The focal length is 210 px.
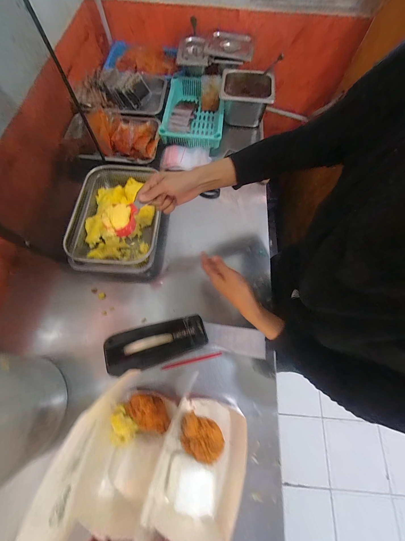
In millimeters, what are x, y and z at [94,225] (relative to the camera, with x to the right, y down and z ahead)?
(-287, -120, 544)

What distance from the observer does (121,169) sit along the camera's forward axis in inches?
23.26

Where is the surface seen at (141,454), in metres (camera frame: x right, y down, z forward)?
(-0.109, 0.330, 0.370)

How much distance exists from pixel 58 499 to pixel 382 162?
2.511 feet

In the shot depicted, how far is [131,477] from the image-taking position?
347mm

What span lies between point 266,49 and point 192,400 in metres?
1.40

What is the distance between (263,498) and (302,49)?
1.34 metres

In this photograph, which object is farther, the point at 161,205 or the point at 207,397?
the point at 207,397

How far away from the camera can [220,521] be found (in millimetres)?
345

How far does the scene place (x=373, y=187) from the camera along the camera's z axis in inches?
16.50

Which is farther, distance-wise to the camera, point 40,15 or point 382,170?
point 40,15

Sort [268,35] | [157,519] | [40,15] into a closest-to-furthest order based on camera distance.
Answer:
[157,519] < [40,15] < [268,35]

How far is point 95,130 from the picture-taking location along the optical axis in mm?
623

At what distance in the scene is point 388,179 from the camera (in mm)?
402

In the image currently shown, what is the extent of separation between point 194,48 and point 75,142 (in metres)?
0.67

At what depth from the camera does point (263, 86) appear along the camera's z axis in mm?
770

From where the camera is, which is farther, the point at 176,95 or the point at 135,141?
the point at 176,95

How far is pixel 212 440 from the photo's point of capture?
372 mm

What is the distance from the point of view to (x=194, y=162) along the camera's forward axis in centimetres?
67.2

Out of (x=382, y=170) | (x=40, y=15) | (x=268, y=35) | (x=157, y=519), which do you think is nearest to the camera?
(x=157, y=519)

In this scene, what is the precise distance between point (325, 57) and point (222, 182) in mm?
924

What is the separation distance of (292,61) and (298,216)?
0.72m

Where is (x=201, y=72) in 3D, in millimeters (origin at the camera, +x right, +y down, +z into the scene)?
(-5, -763, 796)
